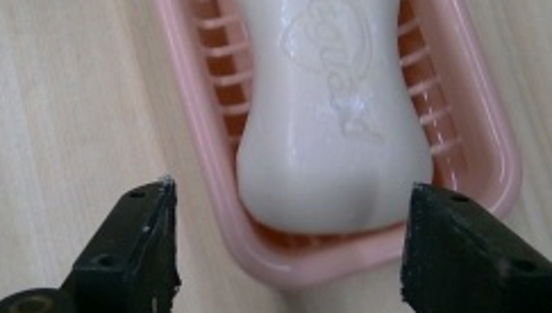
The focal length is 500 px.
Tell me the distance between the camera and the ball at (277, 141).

No ball visible

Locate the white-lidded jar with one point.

White-lidded jar not found

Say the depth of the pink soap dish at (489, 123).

Approx. 0.141 m

